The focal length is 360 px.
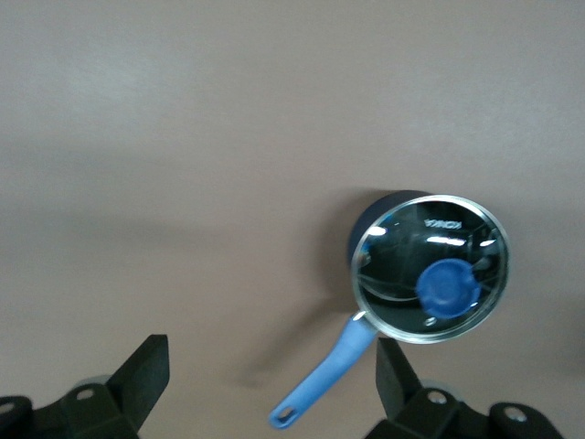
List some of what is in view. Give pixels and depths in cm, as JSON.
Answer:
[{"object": "lid knob", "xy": [447, 287], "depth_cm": 34.3}]

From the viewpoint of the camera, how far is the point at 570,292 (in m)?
0.48

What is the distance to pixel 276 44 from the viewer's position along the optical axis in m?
0.41

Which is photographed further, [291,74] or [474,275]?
[291,74]

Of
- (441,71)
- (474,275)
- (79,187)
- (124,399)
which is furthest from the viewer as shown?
(79,187)

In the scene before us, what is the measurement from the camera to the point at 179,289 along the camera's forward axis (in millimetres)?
482

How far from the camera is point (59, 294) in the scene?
19.08 inches

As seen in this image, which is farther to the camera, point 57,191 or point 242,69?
point 57,191

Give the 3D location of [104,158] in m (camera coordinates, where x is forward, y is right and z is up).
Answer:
(0.441, -0.239, 0.081)

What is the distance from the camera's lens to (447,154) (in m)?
0.44

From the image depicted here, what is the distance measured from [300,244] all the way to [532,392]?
0.41 m

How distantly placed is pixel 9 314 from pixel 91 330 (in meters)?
0.12

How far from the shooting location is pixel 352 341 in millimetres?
404

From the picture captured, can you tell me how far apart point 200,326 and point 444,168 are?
1.273 feet

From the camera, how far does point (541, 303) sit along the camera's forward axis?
1.588 feet

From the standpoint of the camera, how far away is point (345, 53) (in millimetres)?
412

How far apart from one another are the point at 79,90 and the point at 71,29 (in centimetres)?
6.6

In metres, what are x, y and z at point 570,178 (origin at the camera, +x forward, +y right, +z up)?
(0.445, 0.349, 0.057)
